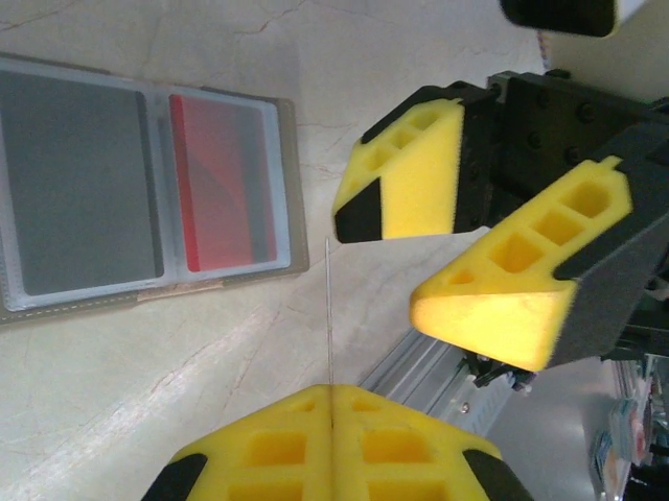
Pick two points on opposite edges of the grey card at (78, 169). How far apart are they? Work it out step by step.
Actual size ~ 8.6 cm
Edge pixels: (69, 80), (92, 287)
Size in pixels = sqrt((92 - 69)**2 + (287 - 80)**2) = 208 px
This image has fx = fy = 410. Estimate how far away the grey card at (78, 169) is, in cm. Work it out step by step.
Distance = focal length * actual size / size in pixels = 410 * 8.6 / 208 = 17.0 cm
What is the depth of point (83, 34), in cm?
17.8
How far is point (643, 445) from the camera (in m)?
0.722
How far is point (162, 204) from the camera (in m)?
0.190
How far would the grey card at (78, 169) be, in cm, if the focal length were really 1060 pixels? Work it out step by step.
Distance = focal length * actual size / size in pixels = 1060 * 8.6 / 208 = 43.8 cm
